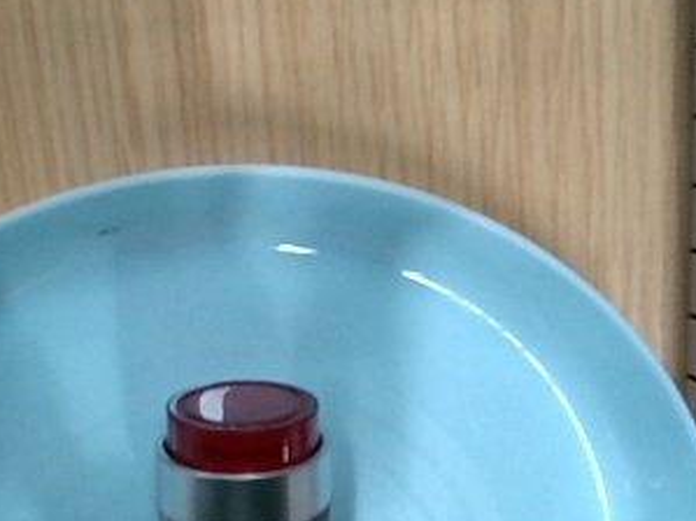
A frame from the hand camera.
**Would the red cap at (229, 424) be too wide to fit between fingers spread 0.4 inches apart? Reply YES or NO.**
YES

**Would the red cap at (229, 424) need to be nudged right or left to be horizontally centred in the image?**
Right

